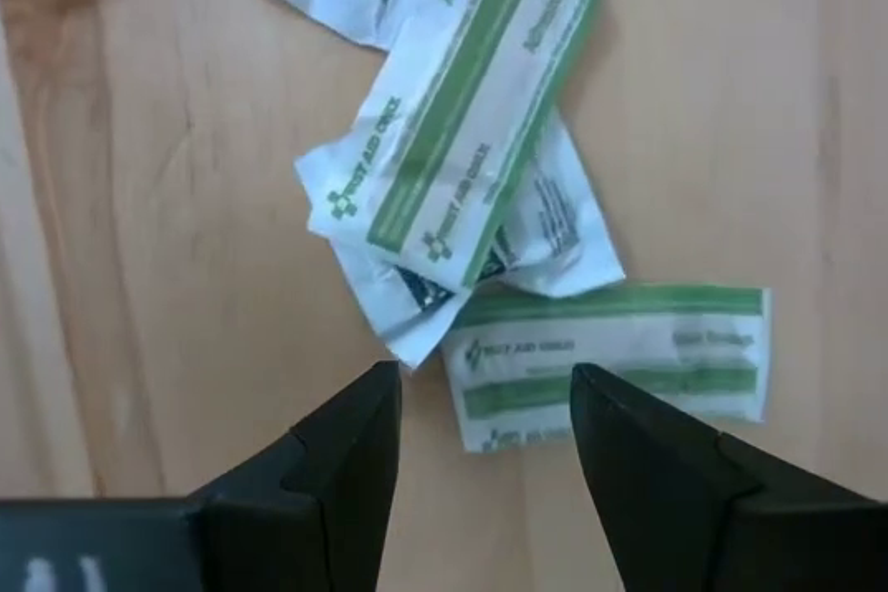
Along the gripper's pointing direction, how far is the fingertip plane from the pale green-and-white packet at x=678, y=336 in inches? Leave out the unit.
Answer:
0.9
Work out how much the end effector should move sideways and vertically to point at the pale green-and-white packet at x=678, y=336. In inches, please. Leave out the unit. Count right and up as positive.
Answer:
[1.9, 0.1]
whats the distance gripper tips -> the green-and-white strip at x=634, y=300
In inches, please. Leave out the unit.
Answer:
1.7
